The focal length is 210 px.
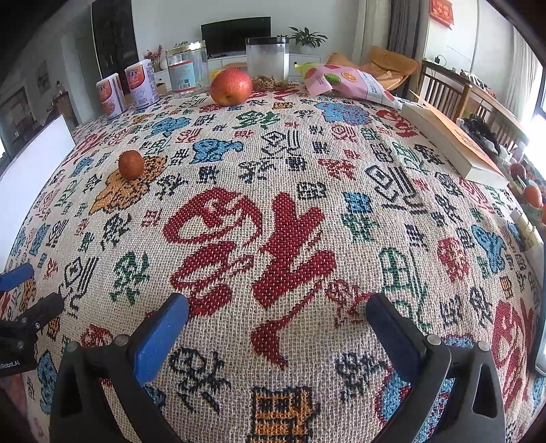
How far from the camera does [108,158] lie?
0.217 m

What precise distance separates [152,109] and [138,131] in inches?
4.69

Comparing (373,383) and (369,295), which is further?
(369,295)

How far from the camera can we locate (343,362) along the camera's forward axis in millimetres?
91

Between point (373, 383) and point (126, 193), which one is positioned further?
point (126, 193)

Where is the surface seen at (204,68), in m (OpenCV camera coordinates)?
(-0.156, -0.359, 0.329)

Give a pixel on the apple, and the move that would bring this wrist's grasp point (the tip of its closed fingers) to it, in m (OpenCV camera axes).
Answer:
[231,86], offset (-0.067, -0.254, 0.119)

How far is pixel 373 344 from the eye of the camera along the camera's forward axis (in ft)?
0.310

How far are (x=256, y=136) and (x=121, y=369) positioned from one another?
0.232 metres

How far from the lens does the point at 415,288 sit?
0.112 metres

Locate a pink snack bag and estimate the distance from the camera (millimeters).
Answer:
[345, 82], 287 millimeters

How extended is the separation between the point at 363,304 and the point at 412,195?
12.0 cm

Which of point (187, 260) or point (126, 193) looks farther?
point (126, 193)

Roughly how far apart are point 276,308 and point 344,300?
39mm

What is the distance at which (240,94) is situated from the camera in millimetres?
263

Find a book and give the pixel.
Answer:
(450,140)

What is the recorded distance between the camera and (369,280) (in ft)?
0.384

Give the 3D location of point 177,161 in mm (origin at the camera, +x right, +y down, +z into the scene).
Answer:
(-105, -78, 197)

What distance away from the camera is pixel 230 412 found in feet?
0.245

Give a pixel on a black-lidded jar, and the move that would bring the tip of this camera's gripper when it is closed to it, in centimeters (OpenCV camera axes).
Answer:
(268, 61), offset (-1.6, -36.3, 16.9)

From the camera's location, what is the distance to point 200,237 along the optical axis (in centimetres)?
13.8
